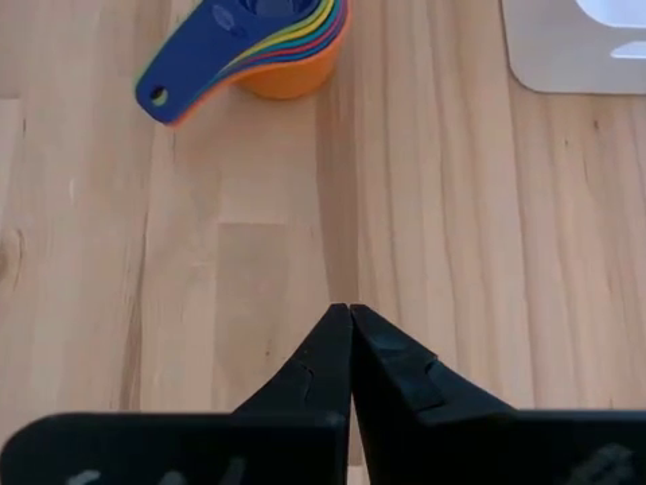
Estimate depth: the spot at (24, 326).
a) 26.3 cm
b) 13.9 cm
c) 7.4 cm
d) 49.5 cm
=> a
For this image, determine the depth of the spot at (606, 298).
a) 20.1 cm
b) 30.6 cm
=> b
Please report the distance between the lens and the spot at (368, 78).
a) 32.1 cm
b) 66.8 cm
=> a
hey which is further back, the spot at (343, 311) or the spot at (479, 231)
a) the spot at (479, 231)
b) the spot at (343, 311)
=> a
